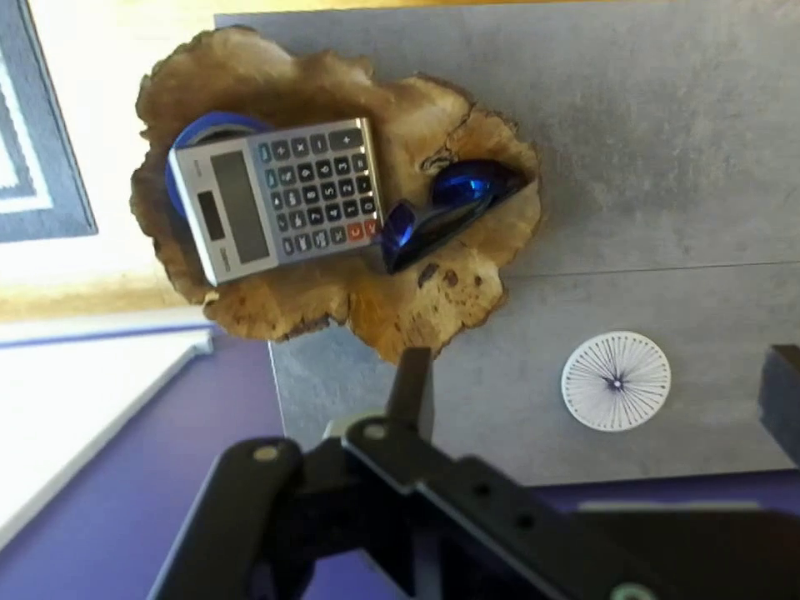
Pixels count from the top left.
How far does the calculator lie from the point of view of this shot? 0.468 m
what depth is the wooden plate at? 0.475 m
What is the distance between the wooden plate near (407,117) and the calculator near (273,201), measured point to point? 0.121 m
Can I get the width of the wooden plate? 0.293 m
